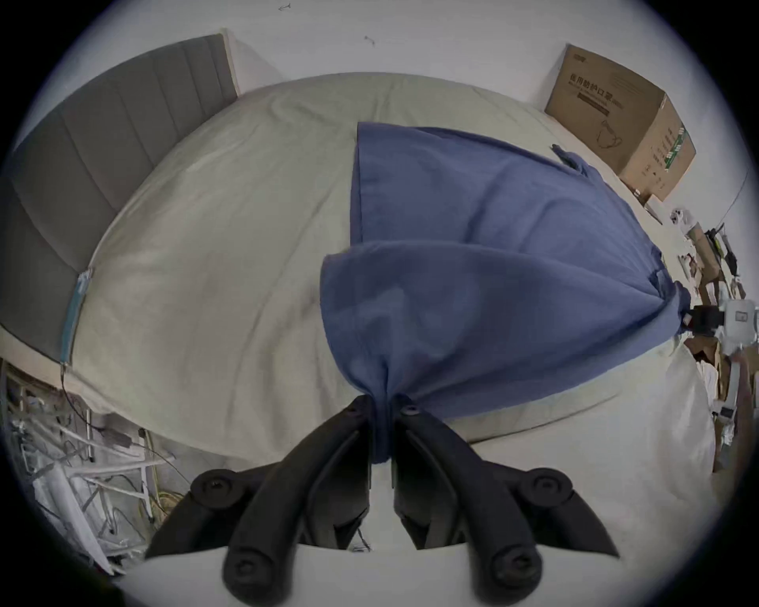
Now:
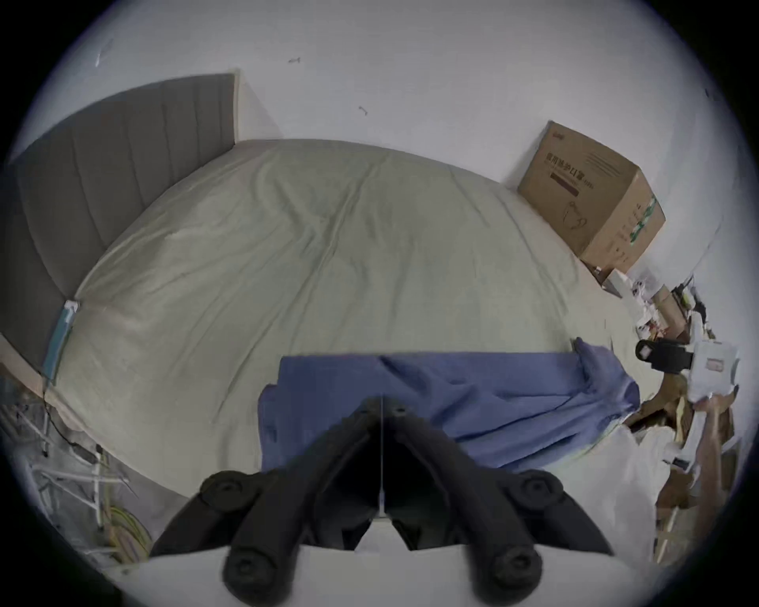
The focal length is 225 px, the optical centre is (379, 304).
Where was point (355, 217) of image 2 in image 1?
[392, 117]
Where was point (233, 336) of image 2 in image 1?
[272, 226]
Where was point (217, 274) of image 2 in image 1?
[245, 180]
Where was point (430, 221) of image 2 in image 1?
[472, 122]
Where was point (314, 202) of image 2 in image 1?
[343, 111]
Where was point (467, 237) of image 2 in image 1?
[513, 137]
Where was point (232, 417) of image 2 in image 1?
[278, 320]
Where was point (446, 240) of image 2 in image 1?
[494, 137]
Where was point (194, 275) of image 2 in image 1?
[218, 188]
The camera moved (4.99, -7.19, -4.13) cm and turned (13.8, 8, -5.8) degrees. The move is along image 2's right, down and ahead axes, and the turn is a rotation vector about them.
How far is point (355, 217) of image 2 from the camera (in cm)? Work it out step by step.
In image 1: (392, 117)
Lens distortion: too large to triangulate
Depth by eye ~ 41.2 cm
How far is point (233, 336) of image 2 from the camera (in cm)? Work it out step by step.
In image 1: (272, 226)
Lens distortion: too large to triangulate
Depth by eye ~ 21.5 cm
